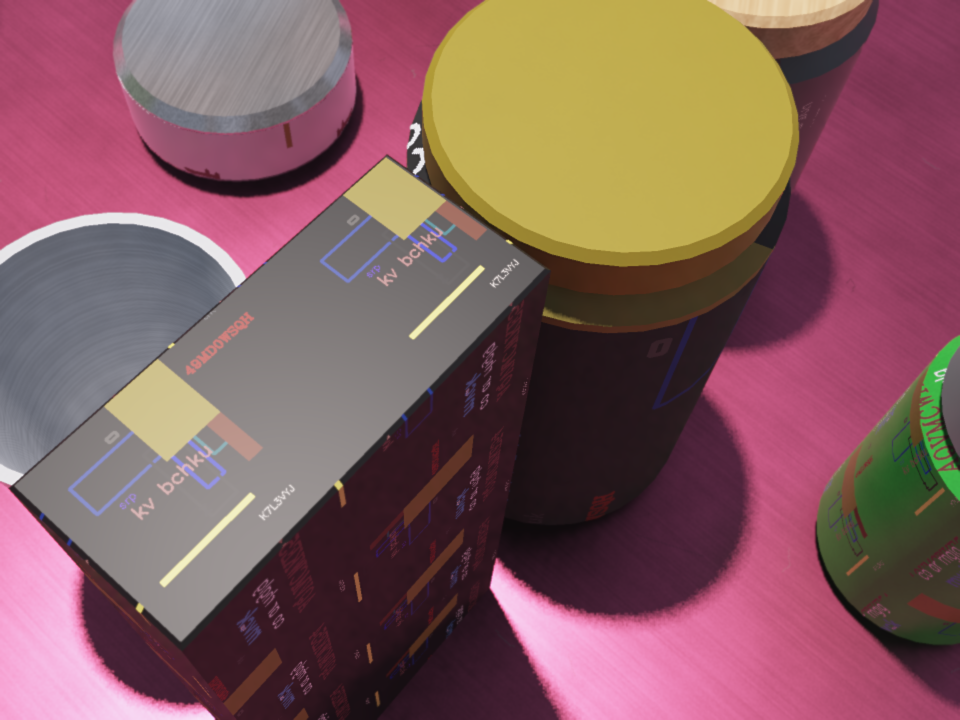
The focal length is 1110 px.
Out of the can at (x=237, y=82) and the box at (x=313, y=460), which is closer in?
For the can at (x=237, y=82) versus the box at (x=313, y=460), closer to the camera is the box.
distance from camera to pixel (x=1, y=270)?
Pixel (x=1, y=270) lies at roughly 26.4 cm from the camera.
Tell me the distance from the viewpoint to the jar at (x=618, y=212).
The camera depth at the jar at (x=618, y=212) is 22.4 cm.
Estimate how far from the lens pixel (x=954, y=518) is.
The estimated depth of pixel (x=954, y=518) from the camera is 27.1 cm.
ok so pixel (x=490, y=7) and pixel (x=399, y=137), which one is further away from the camera in this shot
From the camera's viewpoint, the farther of pixel (x=490, y=7) and pixel (x=399, y=137) is pixel (x=399, y=137).
